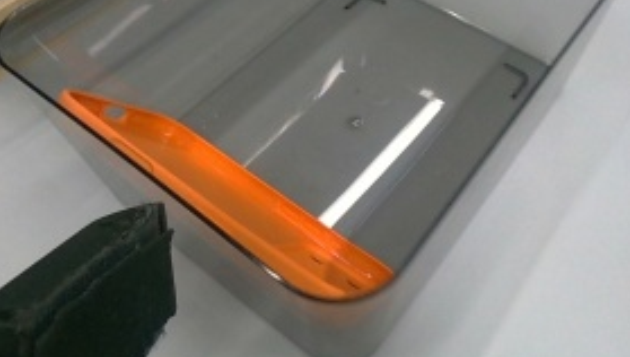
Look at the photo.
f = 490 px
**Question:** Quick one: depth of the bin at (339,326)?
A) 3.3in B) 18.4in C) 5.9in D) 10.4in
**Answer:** C

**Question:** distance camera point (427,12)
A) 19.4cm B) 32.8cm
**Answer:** B

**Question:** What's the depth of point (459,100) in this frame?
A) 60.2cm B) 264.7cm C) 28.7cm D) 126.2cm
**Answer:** C

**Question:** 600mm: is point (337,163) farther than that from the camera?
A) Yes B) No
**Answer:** B

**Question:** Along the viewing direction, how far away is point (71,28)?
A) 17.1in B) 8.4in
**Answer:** B

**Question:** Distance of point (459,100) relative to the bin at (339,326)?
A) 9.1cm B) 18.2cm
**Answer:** B

